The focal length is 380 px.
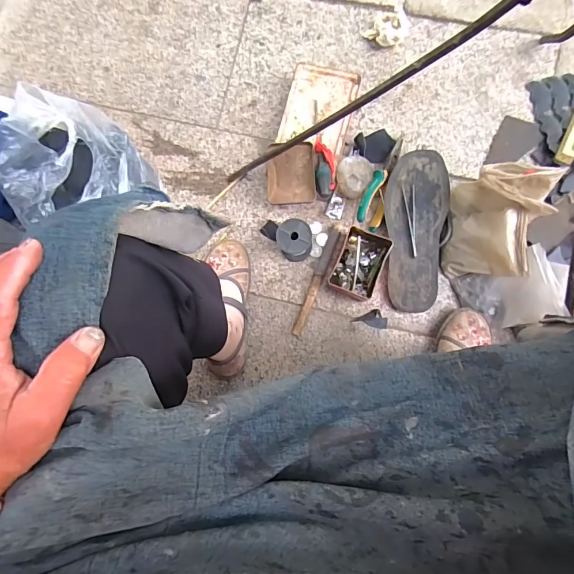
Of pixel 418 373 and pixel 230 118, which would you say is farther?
pixel 230 118

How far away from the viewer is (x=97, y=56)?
0.785 metres

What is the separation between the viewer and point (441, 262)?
2.232 ft

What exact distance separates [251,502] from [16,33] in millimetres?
1023

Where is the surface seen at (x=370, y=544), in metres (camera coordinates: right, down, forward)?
(0.055, 0.170, 0.252)

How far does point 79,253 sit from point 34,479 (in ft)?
0.438

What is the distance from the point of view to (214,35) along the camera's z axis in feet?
2.529

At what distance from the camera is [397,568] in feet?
0.784

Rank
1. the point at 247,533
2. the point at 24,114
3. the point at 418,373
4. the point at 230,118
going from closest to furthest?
the point at 247,533
the point at 418,373
the point at 24,114
the point at 230,118

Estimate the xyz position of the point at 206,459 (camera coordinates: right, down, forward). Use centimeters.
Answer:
(-5.7, 12.2, 26.9)

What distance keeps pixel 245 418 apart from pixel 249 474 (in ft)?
0.123

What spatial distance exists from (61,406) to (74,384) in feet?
0.045

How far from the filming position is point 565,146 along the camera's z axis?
66.7 centimetres

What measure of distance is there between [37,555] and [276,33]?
86.1cm

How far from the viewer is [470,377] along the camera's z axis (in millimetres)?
276

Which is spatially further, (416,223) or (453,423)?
(416,223)

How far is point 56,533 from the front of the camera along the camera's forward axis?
22.6 centimetres

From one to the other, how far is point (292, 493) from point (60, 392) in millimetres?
160

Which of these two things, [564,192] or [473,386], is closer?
[473,386]

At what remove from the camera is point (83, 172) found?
64.6cm

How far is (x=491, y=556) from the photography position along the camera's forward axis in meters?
0.231

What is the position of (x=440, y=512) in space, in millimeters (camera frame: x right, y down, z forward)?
(91, 134, 228)

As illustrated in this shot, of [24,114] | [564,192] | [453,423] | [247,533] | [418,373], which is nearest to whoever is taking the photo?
[247,533]
